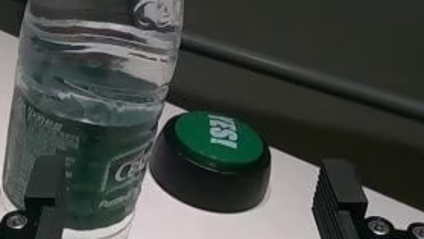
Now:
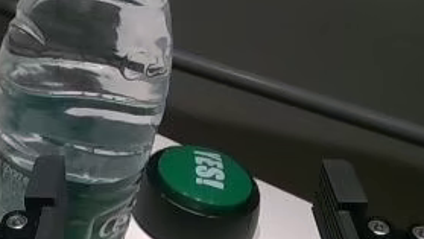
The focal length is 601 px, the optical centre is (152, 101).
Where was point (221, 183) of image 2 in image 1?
[234, 143]
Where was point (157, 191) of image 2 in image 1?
[172, 148]
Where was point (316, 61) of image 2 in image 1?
[329, 45]
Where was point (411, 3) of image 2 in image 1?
out of view
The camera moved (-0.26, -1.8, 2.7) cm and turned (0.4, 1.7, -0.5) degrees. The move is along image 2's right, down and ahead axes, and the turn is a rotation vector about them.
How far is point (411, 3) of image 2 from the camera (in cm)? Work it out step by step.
Same point in image 1: out of view, so can't triangulate
Depth by eye ≈ 83.5 cm
